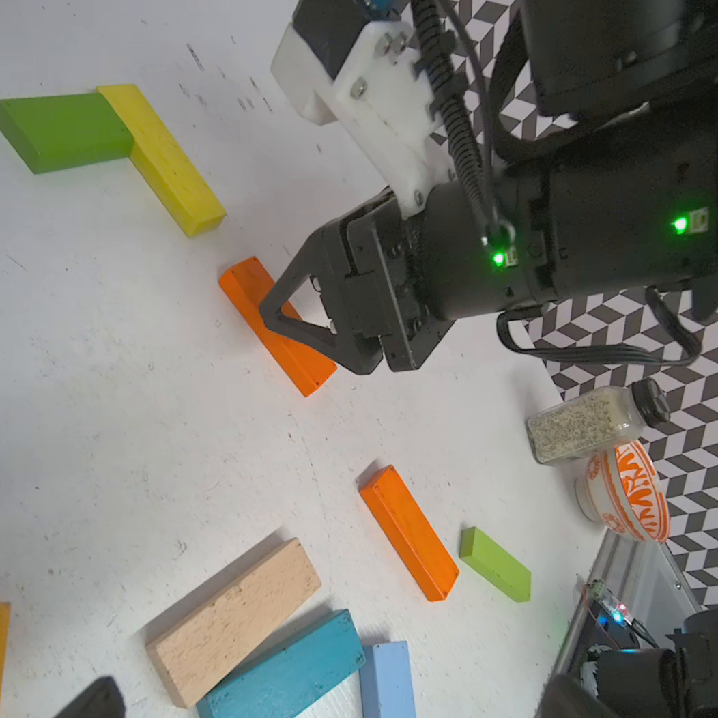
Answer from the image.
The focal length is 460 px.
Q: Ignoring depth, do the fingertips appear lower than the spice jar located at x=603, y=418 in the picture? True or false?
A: True
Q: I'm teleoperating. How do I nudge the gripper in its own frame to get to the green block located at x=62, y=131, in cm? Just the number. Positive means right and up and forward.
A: -13.0, 10.9, 21.9
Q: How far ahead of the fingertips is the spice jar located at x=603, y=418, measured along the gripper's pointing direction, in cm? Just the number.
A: 31.6
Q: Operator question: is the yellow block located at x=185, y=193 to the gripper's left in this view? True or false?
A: True
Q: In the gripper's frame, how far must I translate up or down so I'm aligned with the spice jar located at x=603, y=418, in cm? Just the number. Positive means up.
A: -9.7
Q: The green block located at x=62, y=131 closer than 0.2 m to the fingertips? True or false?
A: False
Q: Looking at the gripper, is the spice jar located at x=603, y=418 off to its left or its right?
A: right
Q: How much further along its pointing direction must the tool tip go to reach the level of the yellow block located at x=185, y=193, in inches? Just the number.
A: 9.7
